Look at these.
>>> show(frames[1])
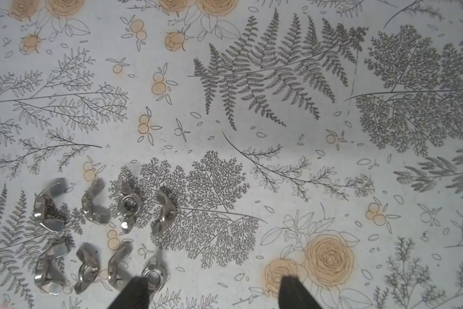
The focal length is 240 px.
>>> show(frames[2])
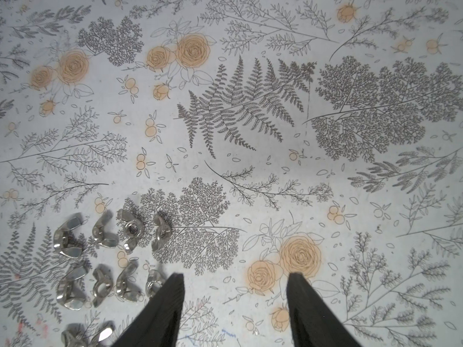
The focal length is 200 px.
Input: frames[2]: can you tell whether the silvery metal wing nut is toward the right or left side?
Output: left
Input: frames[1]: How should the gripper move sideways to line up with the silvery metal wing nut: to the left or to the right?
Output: left
